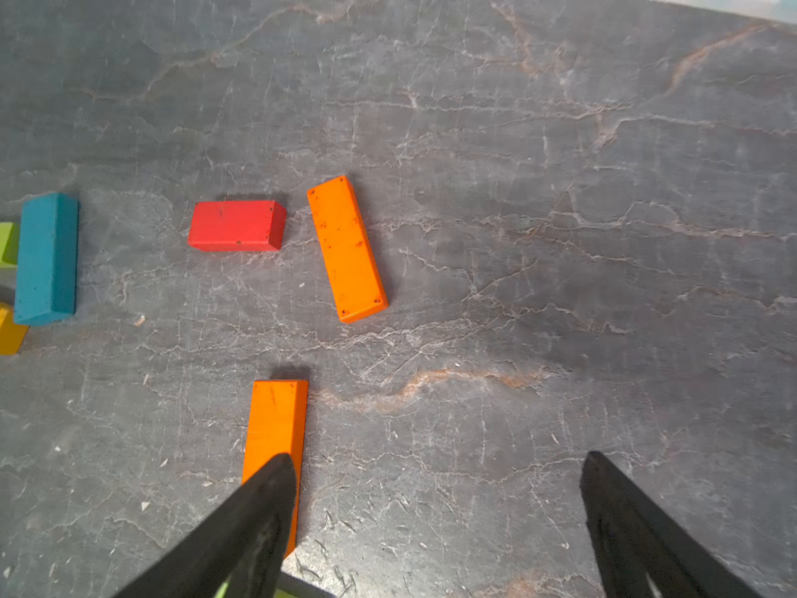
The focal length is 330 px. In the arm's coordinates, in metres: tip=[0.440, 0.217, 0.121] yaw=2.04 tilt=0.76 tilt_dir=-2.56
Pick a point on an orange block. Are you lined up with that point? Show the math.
Orange block: at (358, 293)
Going straight down, the gripper lands at: (459, 437)
Offset right in the image ≈ -0.062 m
Offset up in the image ≈ 0.080 m
Image right, in the arm's axes = (cos(yaw), sin(yaw)) = (cos(2.04), sin(2.04)) = (-0.452, 0.892)
Image up, in the arm's axes = (-sin(yaw), cos(yaw)) = (-0.892, -0.452)
Move = offset right × image right + offset up × image up = -0.062 × (-0.452, 0.892) + 0.080 × (-0.892, -0.452) = (-0.043, -0.091) m
New position = tip + move = (0.440, 0.217) + (-0.043, -0.091) = (0.397, 0.126) m
Length of the move = √((-0.043)² + (-0.091)²) = 0.101 m
Lined up (within 0.02 m)? 0.101 ≥ 0.02, so no
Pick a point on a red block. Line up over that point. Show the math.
Red block: at (229, 225)
Going straight down, the gripper lands at: (459, 437)
Offset right in the image ≈ -0.159 m
Offset up in the image ≈ 0.128 m
Image right, in the arm's axes = (cos(yaw), sin(yaw)) = (cos(2.04), sin(2.04)) = (-0.452, 0.892)
Image up, in the arm's axes = (-sin(yaw), cos(yaw)) = (-0.892, -0.452)
Move = offset right × image right + offset up × image up = -0.159 × (-0.452, 0.892) + 0.128 × (-0.892, -0.452) = (-0.042, -0.200) m
New position = tip + move = (0.440, 0.217) + (-0.042, -0.200) = (0.398, 0.017) m
Length of the move = √((-0.042)² + (-0.200)²) = 0.204 m
Lined up to begin with (within 0.02 m)? 0.204 ≥ 0.02, so no
